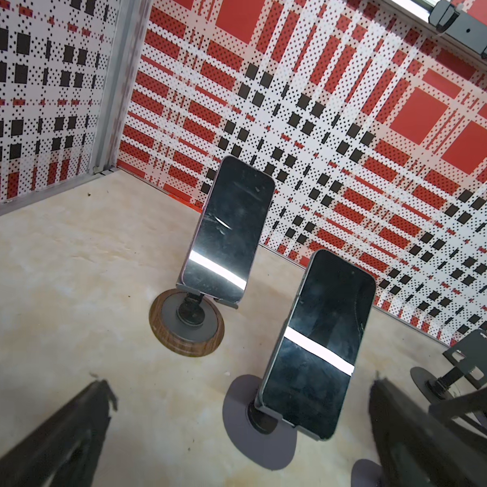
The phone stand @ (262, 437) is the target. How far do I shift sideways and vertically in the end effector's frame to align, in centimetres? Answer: Shift 2 centimetres to the right and 19 centimetres down.
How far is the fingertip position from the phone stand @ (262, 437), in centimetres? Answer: Around 22 centimetres to the phone stand @ (262, 437).
